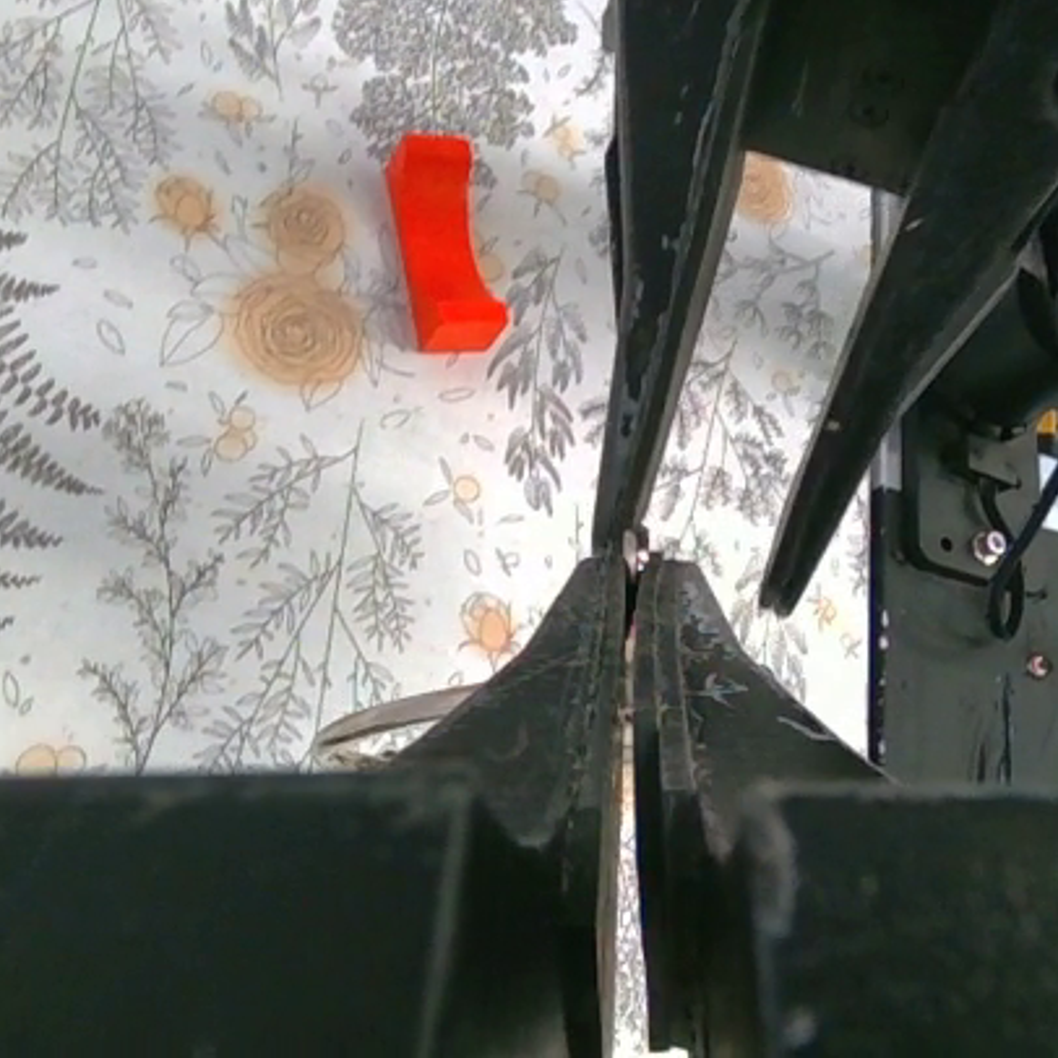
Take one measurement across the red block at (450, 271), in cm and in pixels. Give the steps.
Physical size: about 7.9 cm
Opposite edges: (426, 136), (465, 349)
Size in the image = sqrt((465 - 426)^2 + (349 - 136)^2) = 217 px
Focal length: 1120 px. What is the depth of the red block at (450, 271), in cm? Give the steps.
Distance from the camera = focal length * physical size / size in the image = 1120 * 7.9 / 217 = 40.8 cm
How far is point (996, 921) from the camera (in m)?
0.031
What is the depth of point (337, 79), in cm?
42.0
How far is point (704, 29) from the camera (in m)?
0.133
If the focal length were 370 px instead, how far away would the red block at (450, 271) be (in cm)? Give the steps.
Distance from the camera = focal length * physical size / size in the image = 370 * 7.9 / 217 = 13.5 cm
